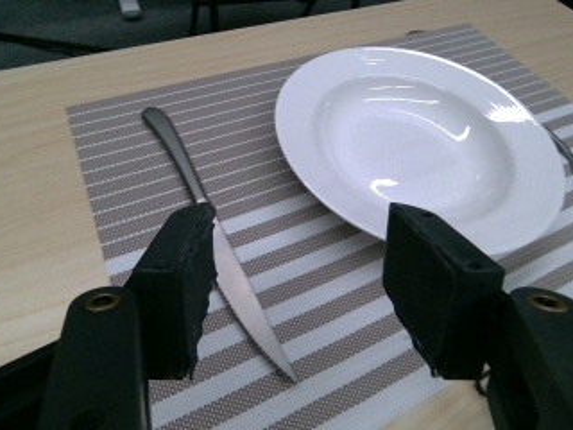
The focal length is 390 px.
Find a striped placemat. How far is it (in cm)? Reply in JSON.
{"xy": [312, 260], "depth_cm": 25.4}
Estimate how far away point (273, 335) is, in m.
0.218
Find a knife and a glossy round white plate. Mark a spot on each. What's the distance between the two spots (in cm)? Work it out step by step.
Knife: pixel (233, 282), depth ≈ 23.6 cm
Glossy round white plate: pixel (403, 131), depth ≈ 32.2 cm
Gap in the image plane ≈ 17.3 cm
Depth gap = 32.2 - 23.6 = 8.6 cm
Total distance = √(gap in the image plane² + depth gap²) = √(17.3² + 8.6²) = 19.3 cm
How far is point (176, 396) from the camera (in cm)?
20.2
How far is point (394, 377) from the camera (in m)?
0.218
